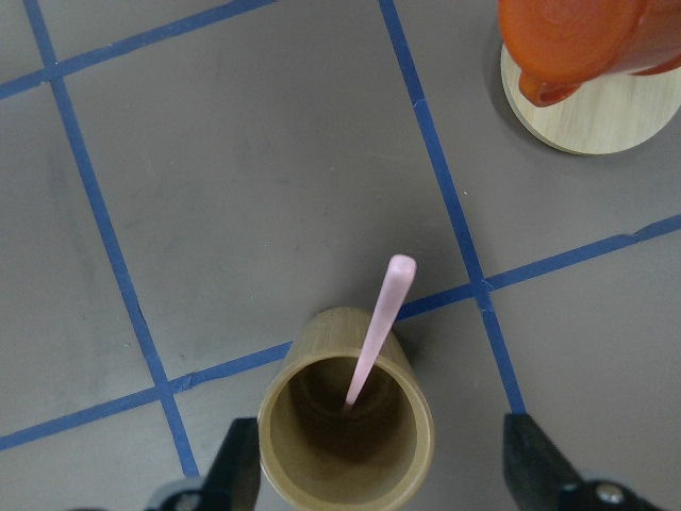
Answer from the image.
[request] How much up or down, in tool terms, separates the jaws' aim from the chopstick near x=377, y=331 (m)?
[reply] Up: 0.029m
[request] Find the round wooden stand and give the pixel.
[reply] x=592, y=116
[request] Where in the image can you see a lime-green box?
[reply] I can't see the lime-green box here.
